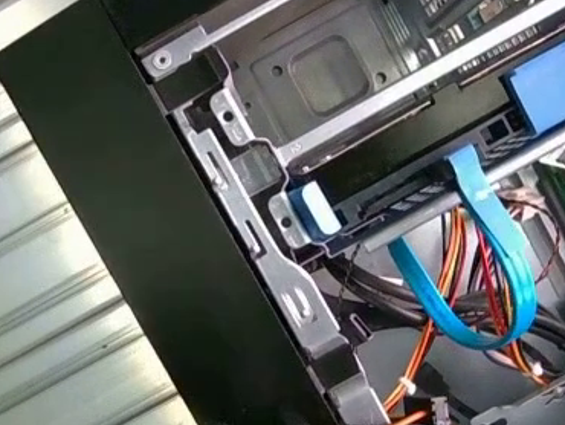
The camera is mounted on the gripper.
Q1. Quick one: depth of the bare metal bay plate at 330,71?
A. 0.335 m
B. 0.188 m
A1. A

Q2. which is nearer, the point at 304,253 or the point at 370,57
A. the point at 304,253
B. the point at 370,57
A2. A

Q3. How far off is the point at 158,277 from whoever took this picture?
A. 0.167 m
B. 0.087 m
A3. A

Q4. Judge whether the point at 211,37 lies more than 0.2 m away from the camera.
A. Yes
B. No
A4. B

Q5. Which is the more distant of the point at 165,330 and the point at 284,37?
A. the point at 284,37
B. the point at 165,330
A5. A

